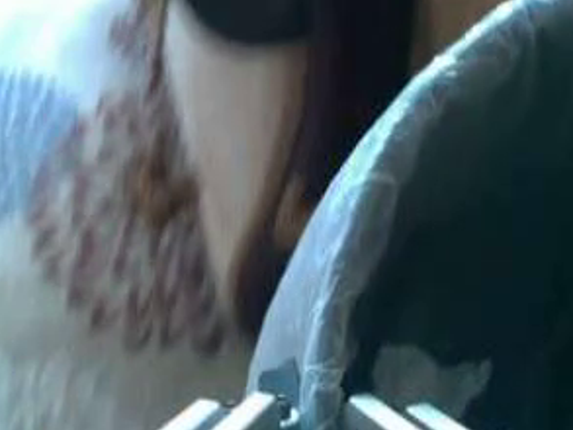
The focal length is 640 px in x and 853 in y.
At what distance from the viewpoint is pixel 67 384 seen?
803mm

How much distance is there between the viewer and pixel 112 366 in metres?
0.80

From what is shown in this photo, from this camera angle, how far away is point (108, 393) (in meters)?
0.80

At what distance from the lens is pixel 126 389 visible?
2.623 feet

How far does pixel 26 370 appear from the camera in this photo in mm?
801
